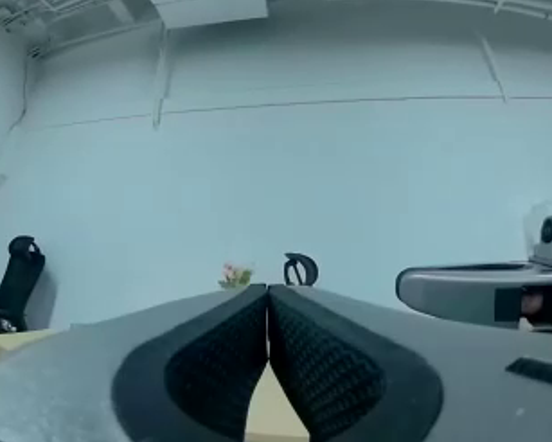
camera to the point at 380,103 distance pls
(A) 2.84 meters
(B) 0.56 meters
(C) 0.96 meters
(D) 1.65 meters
D
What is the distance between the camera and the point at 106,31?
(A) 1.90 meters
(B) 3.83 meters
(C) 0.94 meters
A
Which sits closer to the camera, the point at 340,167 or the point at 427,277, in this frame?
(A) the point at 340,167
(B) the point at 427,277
B
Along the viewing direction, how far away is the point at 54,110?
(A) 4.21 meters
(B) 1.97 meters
B
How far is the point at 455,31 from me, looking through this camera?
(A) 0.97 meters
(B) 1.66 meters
B
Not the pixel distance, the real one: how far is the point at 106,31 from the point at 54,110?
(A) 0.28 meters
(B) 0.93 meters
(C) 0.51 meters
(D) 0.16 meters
B
